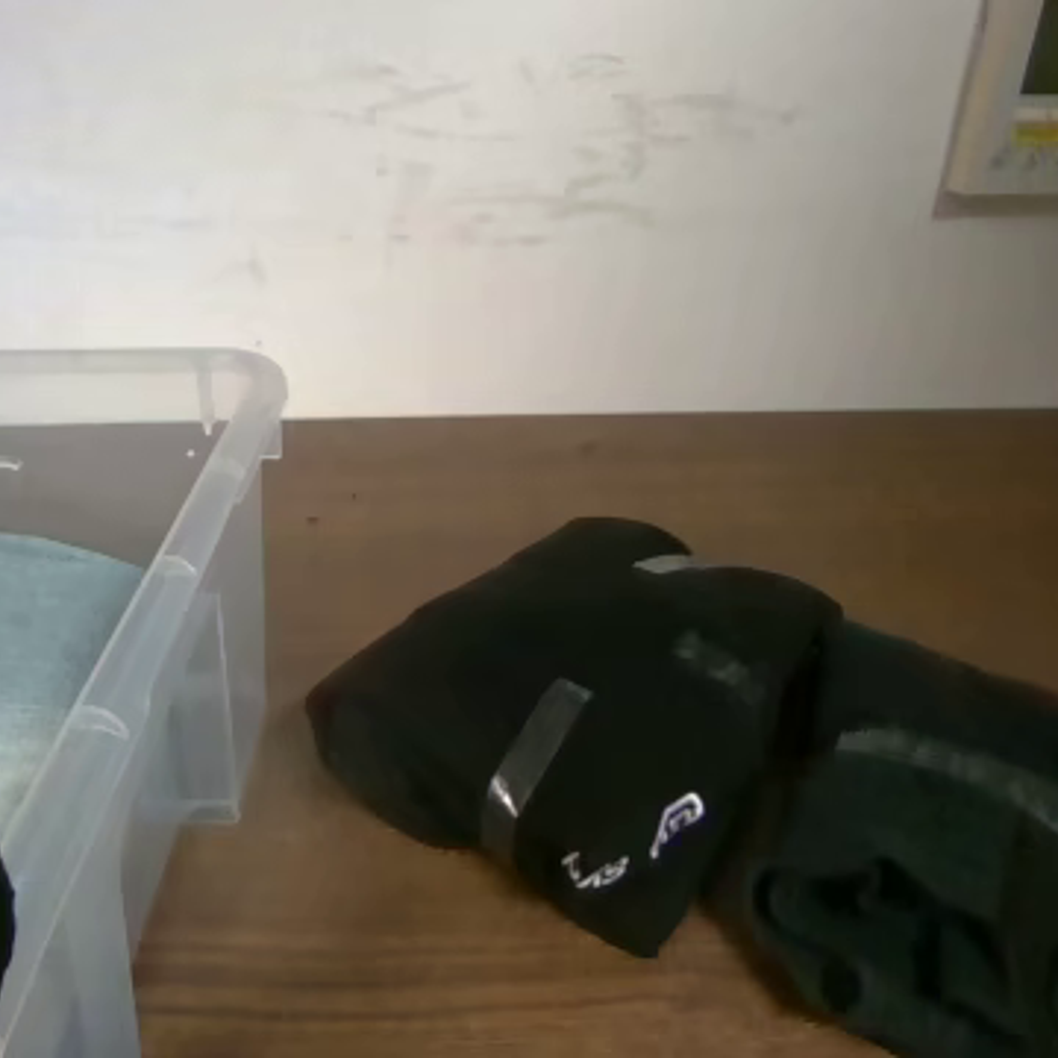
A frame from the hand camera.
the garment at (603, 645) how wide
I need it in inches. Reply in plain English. The true width of the garment at (603, 645) is 5.2 inches.
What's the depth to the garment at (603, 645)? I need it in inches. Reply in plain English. The image puts the garment at (603, 645) at a depth of 12.9 inches.
